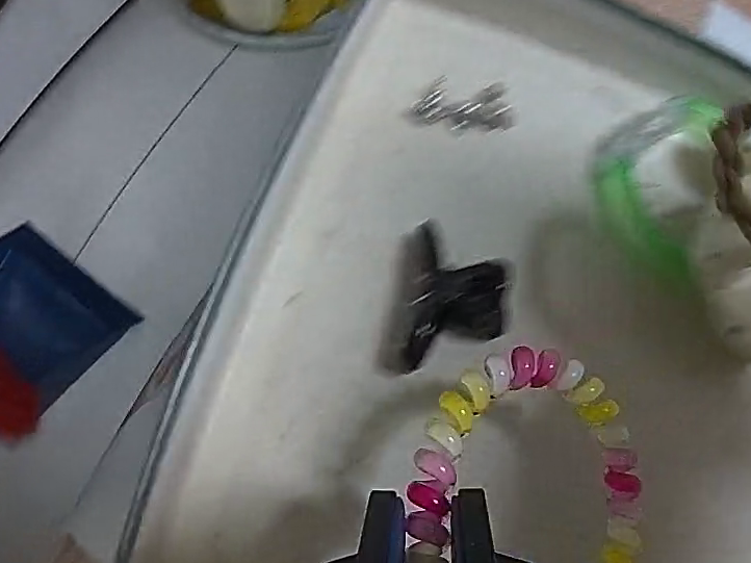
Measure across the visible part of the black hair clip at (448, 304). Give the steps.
Physical size ≈ 3.3 cm
Edges: (392, 293), (506, 316)
Apparent size = √((506 - 392)² + (316 - 293)²) = 116 px
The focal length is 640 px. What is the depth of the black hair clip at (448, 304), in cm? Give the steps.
Depth = focal length · physical size / apparent size = 640 · 3.3 / 116 = 18.2 cm
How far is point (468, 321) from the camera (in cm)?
17.8
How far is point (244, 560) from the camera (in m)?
0.16
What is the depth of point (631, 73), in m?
0.22
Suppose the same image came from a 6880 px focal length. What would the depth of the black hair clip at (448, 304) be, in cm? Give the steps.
Depth = focal length · physical size / apparent size = 6880 · 3.3 / 116 = 195.7 cm
